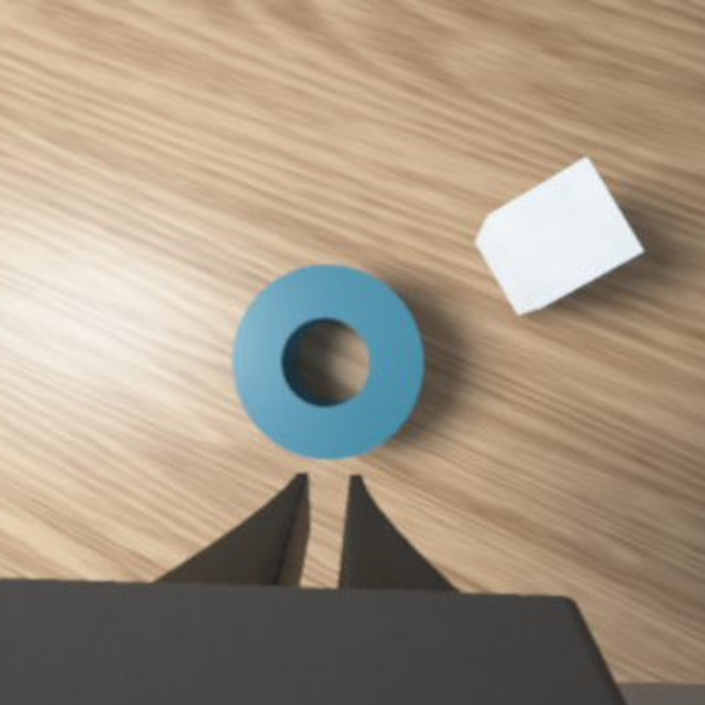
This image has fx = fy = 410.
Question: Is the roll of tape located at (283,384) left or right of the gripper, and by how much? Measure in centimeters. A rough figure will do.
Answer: 2 centimeters left

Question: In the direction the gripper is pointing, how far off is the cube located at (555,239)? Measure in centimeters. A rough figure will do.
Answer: 5 centimeters

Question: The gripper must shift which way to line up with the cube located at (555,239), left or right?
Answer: right

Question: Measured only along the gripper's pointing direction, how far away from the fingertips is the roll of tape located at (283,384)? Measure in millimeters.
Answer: 56 millimeters

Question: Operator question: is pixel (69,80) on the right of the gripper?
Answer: no

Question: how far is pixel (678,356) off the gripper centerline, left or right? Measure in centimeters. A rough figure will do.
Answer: 12 centimeters right

